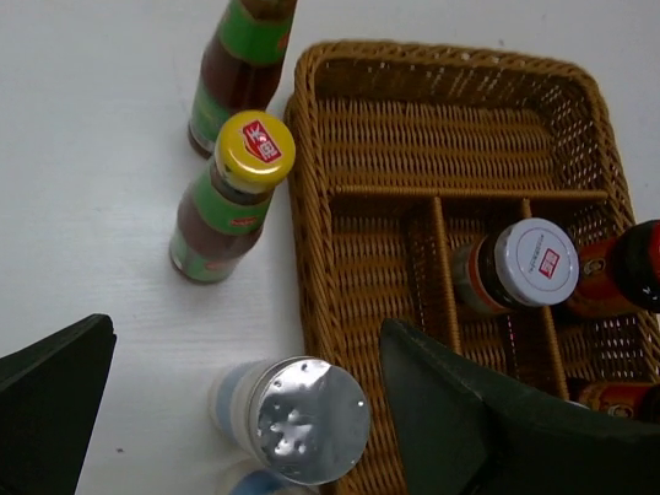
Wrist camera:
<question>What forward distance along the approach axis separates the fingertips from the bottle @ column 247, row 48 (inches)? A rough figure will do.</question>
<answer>Roughly 7 inches ahead of the tips.</answer>
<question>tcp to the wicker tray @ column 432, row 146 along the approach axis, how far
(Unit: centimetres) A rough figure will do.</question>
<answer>The wicker tray @ column 432, row 146: 29 centimetres.</answer>
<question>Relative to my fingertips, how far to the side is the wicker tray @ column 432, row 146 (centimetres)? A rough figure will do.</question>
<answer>From here, 16 centimetres right.</answer>
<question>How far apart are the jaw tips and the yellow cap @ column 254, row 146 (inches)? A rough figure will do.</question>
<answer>Approximately 3 inches.</answer>
